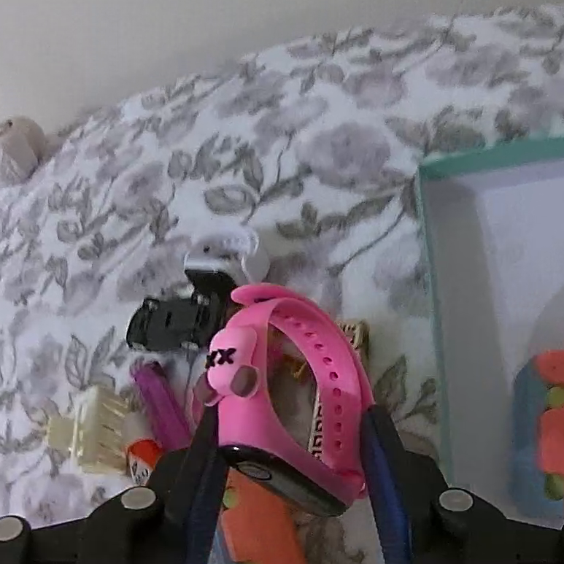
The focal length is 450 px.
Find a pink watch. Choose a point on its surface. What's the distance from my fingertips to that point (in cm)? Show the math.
Where the fingertips would meet: at (295, 420), depth ≈ 12.9 cm
Pink watch: at (321, 482), depth ≈ 10.9 cm
Ahead = object depth - fingertip depth = 10.9 - 12.9 = -2.0 cm
Right of the fingertips ≈ 0.7 cm
Down from the fingertips ≈ 1.1 cm
Straight-line distance = √(ahead² + right² + down²) = √((-2.0)² + 0.7² + 1.1²) = 2.4 cm
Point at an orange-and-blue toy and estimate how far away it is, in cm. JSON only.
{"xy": [560, 396], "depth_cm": 15.7}
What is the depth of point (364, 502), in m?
0.191
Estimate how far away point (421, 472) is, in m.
0.085
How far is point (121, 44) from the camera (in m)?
0.503
